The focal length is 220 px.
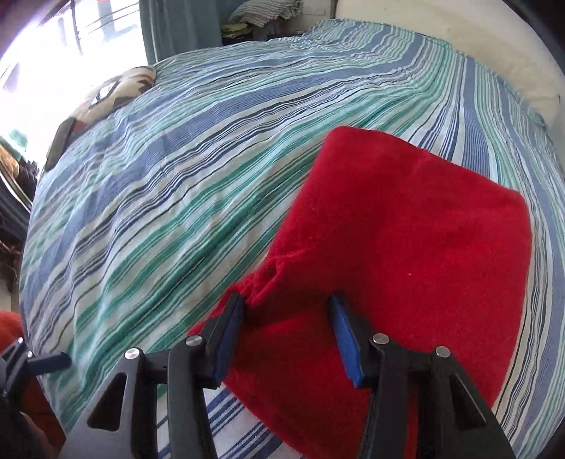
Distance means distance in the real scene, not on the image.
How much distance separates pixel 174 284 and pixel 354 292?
109 mm

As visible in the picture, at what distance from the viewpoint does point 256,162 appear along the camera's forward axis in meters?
0.179

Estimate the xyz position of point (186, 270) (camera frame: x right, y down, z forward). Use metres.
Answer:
(-0.063, 0.018, 0.130)

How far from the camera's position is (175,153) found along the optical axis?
0.194 m

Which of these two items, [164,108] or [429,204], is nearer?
[429,204]

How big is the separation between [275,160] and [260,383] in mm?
166

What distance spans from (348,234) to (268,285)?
52 mm

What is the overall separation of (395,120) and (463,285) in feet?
0.738

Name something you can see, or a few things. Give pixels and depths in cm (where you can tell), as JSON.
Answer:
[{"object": "bright window", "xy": [53, 53]}, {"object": "patterned pillow", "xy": [113, 88]}, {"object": "teal curtain", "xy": [169, 28]}, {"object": "red cloth", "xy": [405, 230], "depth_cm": 12.0}, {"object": "striped bedspread", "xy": [176, 176], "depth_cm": 17.5}]

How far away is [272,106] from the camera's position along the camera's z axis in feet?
0.793

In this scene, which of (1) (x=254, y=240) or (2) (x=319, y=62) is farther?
(2) (x=319, y=62)

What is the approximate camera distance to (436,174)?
138mm

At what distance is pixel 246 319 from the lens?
10.7 centimetres

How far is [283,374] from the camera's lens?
92 millimetres

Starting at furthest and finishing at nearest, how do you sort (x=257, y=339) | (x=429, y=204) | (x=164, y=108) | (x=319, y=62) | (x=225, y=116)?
1. (x=319, y=62)
2. (x=164, y=108)
3. (x=225, y=116)
4. (x=429, y=204)
5. (x=257, y=339)

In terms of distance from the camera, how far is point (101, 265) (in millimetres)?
129

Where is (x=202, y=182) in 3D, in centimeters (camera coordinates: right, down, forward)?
(-6.8, -5.0, 16.9)

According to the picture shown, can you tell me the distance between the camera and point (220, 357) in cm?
6.9
